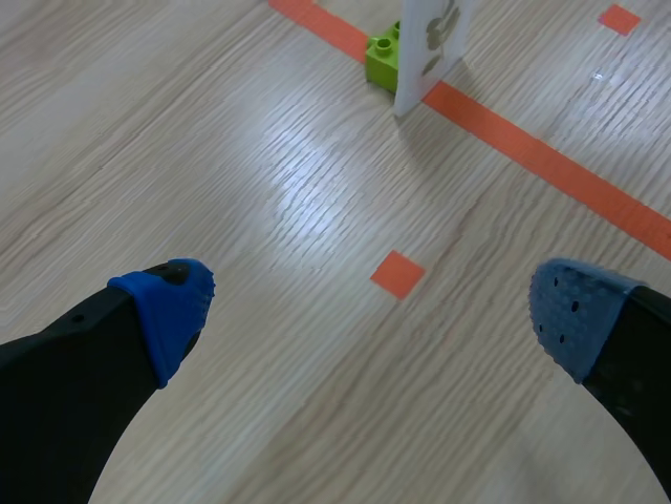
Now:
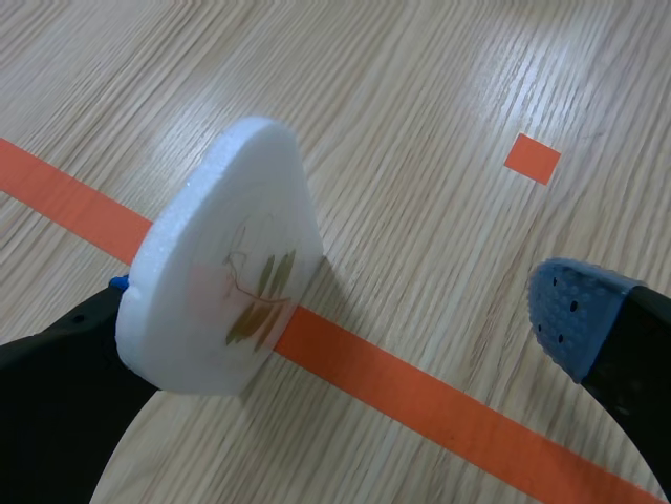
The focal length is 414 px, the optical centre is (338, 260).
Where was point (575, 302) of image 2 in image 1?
on the gripper
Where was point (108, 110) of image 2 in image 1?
out of view
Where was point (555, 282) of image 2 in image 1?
on the gripper
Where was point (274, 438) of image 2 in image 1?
[407, 136]
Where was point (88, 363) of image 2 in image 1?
on the gripper
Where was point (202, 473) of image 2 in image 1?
[360, 146]
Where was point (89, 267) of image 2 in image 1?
[299, 33]
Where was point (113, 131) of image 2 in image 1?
out of view
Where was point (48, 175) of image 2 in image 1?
out of view
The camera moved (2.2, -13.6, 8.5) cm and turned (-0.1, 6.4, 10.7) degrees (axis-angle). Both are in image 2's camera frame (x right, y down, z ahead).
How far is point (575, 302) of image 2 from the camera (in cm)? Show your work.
Same point in image 1: it moves with the camera, so can't triangulate
Estimated depth ≈ 9.2 cm
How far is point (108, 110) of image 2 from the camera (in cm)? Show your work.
Same point in image 1: out of view, so can't triangulate
Estimated depth ≈ 18.8 cm
